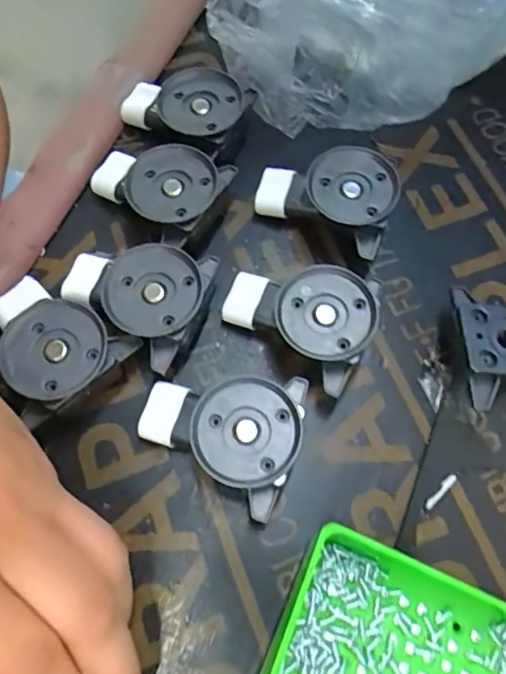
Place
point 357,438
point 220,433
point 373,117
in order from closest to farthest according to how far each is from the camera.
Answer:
1. point 220,433
2. point 357,438
3. point 373,117

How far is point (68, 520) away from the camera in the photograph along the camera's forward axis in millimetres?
171

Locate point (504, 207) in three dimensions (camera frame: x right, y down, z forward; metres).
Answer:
(0.133, -0.069, 0.282)

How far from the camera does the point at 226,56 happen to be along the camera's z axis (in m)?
0.29

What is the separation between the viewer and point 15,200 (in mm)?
263

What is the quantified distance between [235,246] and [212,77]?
8.7 centimetres

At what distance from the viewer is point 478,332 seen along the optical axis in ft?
0.75

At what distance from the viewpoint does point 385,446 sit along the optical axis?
235 millimetres

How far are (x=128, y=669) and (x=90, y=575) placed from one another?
3.3 centimetres

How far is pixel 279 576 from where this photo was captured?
0.21 m

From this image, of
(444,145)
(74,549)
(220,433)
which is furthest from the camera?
(444,145)

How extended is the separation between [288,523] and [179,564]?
1.84 inches

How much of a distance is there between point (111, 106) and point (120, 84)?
0.057 ft

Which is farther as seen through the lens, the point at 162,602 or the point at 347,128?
the point at 347,128

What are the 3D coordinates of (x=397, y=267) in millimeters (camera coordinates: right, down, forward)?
(72, -35, 268)

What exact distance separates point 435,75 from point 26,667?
0.29 meters

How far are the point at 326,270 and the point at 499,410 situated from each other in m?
0.10

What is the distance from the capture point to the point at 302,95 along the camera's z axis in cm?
28.2

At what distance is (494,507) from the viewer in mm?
226

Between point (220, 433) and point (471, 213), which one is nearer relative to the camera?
point (220, 433)

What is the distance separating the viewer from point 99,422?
0.767 ft

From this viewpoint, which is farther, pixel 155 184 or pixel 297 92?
pixel 297 92

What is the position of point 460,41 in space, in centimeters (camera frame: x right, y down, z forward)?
(9.2, -13.1, 23.7)
